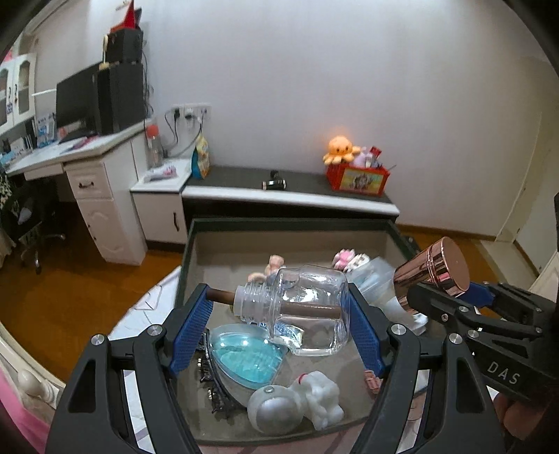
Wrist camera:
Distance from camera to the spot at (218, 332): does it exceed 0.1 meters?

yes

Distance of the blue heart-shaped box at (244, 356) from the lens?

about 17.6 centimeters

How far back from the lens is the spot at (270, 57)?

about 88.3 centimeters

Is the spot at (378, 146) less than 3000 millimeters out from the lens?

yes

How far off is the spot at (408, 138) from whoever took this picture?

about 115.6 centimeters

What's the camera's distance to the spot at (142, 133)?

about 94.4 centimeters

